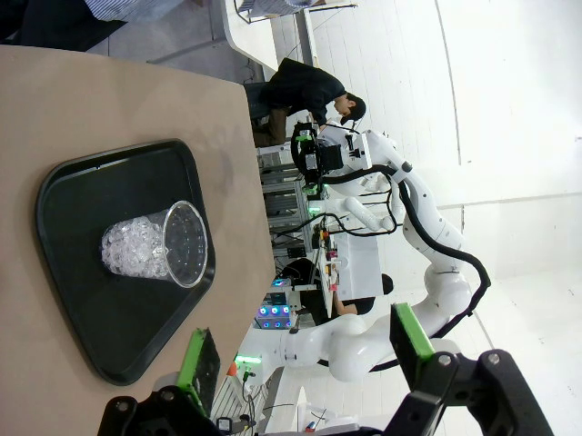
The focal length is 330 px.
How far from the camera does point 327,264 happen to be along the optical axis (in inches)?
112.52

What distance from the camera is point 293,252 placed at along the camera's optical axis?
269.2 cm

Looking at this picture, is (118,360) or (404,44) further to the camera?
(404,44)

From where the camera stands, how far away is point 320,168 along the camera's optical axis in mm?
654

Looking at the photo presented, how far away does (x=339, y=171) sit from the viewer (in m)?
0.77

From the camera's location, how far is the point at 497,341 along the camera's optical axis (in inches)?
116.94

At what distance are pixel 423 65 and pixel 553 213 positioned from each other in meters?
2.69

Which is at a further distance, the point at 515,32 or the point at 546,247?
the point at 546,247

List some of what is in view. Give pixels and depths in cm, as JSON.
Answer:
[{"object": "tray", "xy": [91, 319], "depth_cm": 30.7}]

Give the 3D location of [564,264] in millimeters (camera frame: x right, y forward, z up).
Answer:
(3957, 3742, -426)

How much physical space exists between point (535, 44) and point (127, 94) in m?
4.77

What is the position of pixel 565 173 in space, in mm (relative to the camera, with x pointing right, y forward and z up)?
(3648, 3377, 866)

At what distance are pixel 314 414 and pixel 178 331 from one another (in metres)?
1.02

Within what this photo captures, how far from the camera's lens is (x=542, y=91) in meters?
3.12

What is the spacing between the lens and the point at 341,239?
2850mm

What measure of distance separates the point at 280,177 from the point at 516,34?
3.62 meters

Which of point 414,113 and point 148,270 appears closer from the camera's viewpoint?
point 148,270

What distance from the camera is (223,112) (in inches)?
27.97
